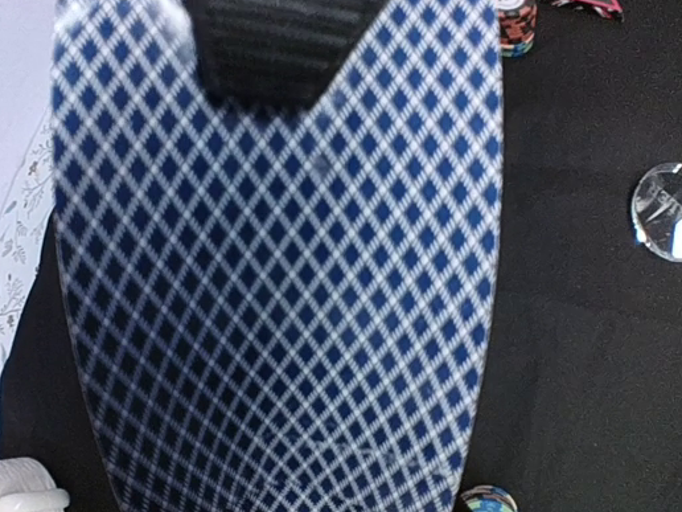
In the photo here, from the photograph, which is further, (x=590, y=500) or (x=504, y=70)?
(x=504, y=70)

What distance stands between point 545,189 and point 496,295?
0.07 meters

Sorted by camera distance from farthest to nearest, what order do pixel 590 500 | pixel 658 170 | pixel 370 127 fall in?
1. pixel 658 170
2. pixel 590 500
3. pixel 370 127

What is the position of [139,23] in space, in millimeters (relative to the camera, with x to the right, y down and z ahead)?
(-23, -27, 44)

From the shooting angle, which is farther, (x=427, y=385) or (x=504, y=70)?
(x=504, y=70)

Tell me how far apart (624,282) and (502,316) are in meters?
0.08

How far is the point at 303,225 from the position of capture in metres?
0.06

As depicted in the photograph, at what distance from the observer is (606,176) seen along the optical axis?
247mm

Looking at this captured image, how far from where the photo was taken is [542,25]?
28.6cm

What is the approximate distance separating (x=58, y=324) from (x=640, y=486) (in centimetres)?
46.3

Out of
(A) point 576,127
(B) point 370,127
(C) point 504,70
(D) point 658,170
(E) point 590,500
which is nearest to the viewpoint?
(B) point 370,127

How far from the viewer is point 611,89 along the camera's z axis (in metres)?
0.26

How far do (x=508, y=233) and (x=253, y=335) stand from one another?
23.2 cm

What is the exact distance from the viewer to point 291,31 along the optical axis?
0.05m

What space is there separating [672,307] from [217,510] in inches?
10.34

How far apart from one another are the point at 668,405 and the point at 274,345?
25.3 centimetres

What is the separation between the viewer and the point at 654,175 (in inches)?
9.12

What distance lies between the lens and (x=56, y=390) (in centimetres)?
33.6

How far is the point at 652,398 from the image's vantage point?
206 mm

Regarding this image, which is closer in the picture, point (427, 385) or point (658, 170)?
point (427, 385)

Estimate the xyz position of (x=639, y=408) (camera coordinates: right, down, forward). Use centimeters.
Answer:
(16.9, 8.6, 20.8)

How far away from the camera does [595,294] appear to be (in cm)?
23.3

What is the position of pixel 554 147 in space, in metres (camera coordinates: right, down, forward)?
(0.138, -0.068, 0.262)
